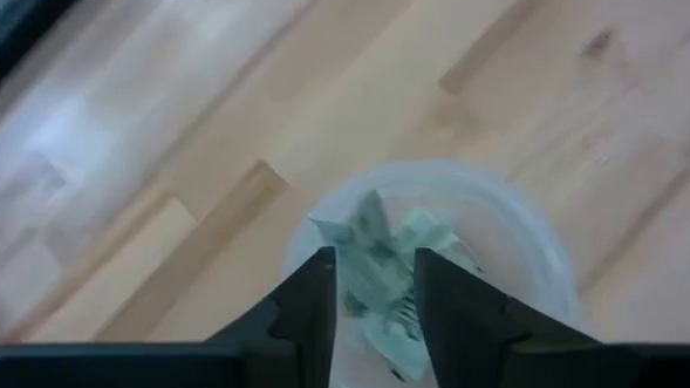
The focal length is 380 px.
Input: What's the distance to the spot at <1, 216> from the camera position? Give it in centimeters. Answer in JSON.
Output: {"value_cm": 24.6}
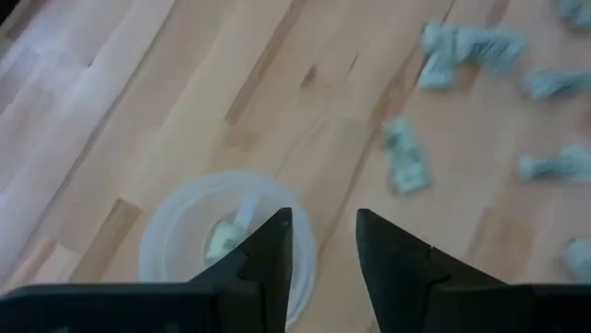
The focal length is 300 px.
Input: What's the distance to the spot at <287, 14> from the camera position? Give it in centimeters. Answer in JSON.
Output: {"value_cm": 26.8}
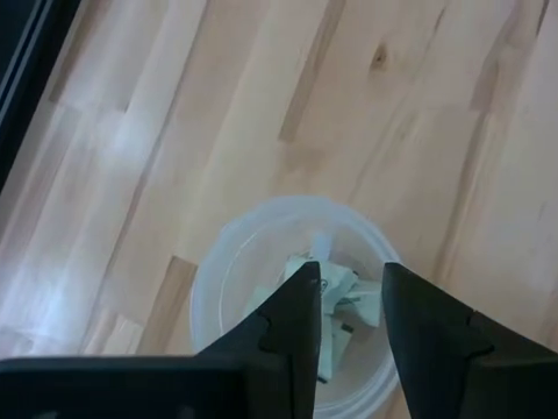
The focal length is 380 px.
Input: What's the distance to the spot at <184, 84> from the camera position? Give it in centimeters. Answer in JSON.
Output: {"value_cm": 28.6}
